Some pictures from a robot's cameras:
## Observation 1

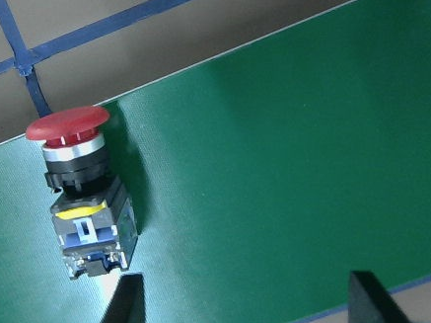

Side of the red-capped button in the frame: left.
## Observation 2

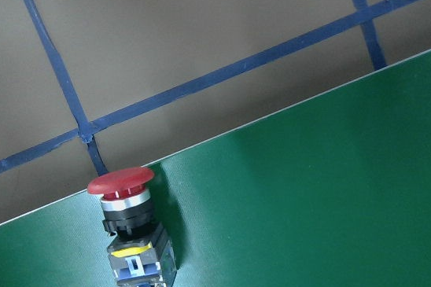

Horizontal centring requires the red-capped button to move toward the right.
